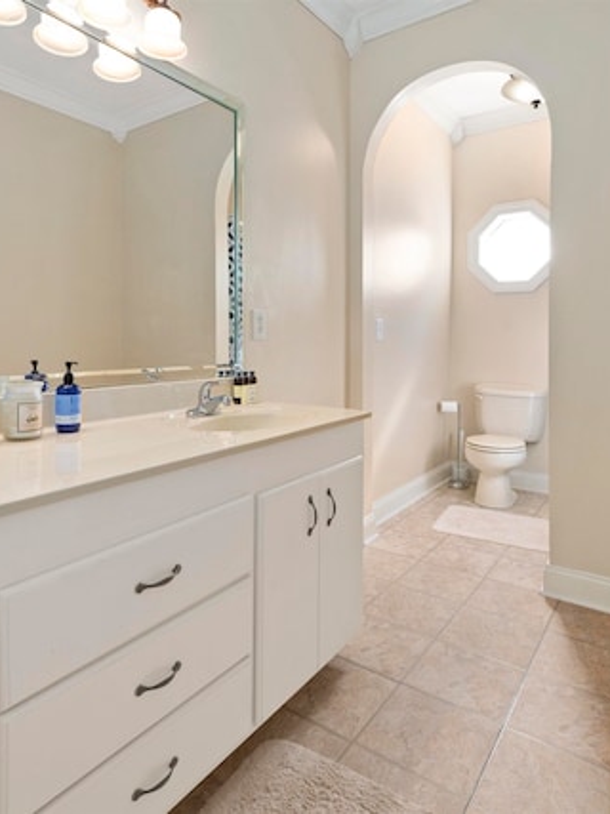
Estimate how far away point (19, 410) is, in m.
1.189
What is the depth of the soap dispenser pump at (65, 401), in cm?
129.0
